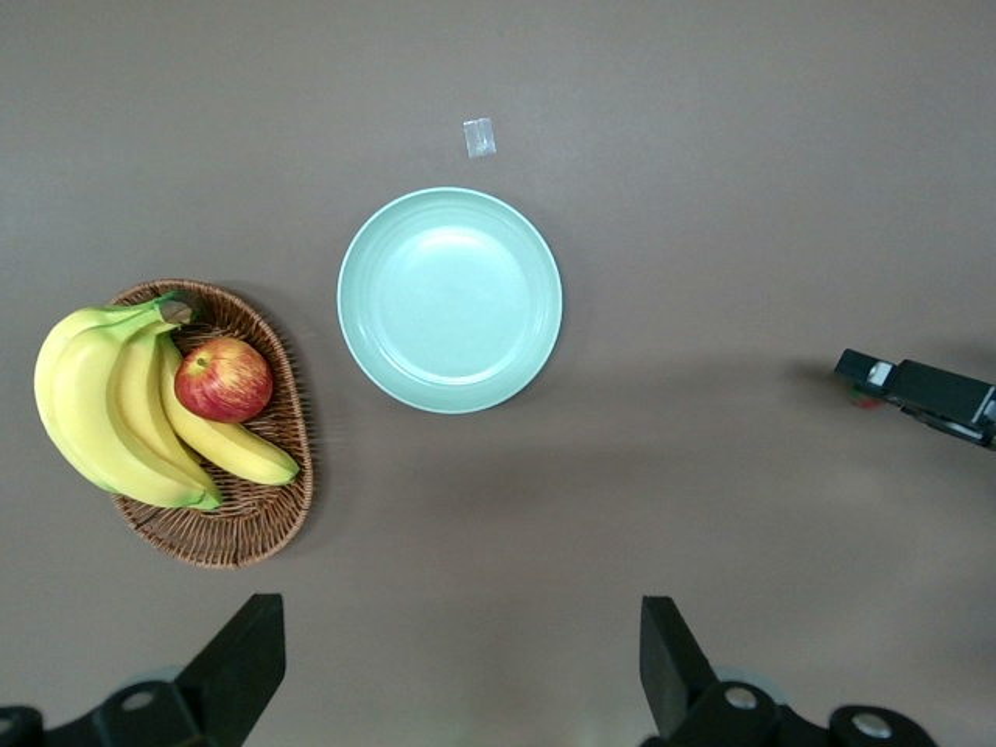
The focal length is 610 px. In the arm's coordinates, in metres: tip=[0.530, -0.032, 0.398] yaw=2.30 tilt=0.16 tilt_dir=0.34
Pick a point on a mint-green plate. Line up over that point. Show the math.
Mint-green plate: at (452, 302)
Where the gripper would land: (517, 346)
Offset right in the picture ≈ -0.059 m
Offset up in the picture ≈ 0.039 m
Picture right, in the arm's axes = (cos(yaw), sin(yaw)) = (cos(2.30), sin(2.30)) = (-0.666, 0.746)
Picture up, in the arm's axes = (-sin(yaw), cos(yaw)) = (-0.746, -0.666)
Move = offset right × picture right + offset up × picture up = -0.059 × (-0.666, 0.746) + 0.039 × (-0.746, -0.666) = (0.010, -0.070) m
New position = tip + move = (0.530, -0.032) + (0.010, -0.070) = (0.540, -0.102) m
Length of the move = √(0.010² + (-0.070)²) = 0.071 m
Already lined up (within 0.02 m)? 0.071 ≥ 0.02, so no
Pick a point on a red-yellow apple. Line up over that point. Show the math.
Red-yellow apple: at (223, 380)
Where the gripper would land: (517, 346)
Offset right in the picture ≈ -0.245 m
Offset up in the picture ≈ -0.014 m
Picture right, in the arm's axes = (cos(yaw), sin(yaw)) = (cos(2.30), sin(2.30)) = (-0.666, 0.746)
Picture up, in the arm's axes = (-sin(yaw), cos(yaw)) = (-0.746, -0.666)
Move = offset right × picture right + offset up × picture up = -0.245 × (-0.666, 0.746) + (-0.014) × (-0.746, -0.666) = (0.174, -0.173) m
New position = tip + move = (0.530, -0.032) + (0.174, -0.173) = (0.704, -0.205) m
Length of the move = √(0.174² + (-0.173)²) = 0.245 m
Already lined up (within 0.02 m)? 0.245 ≥ 0.02, so no
